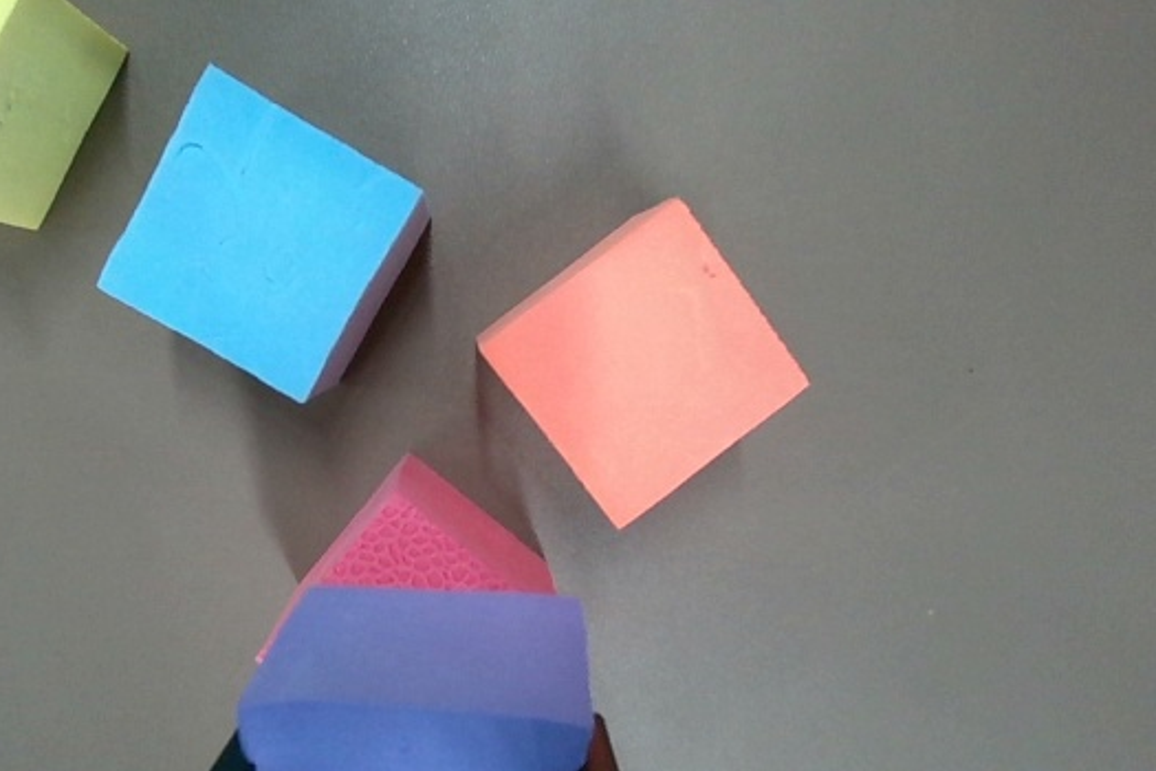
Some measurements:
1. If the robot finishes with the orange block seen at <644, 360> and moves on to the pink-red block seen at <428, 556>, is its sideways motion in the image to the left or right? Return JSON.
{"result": "left"}
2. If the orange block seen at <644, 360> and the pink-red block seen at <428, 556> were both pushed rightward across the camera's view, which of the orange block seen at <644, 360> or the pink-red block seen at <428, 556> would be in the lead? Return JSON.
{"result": "the orange block"}
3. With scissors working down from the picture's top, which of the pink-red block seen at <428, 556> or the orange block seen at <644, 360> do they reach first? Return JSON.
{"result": "the orange block"}
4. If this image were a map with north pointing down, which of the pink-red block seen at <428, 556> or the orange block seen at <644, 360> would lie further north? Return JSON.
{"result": "the pink-red block"}
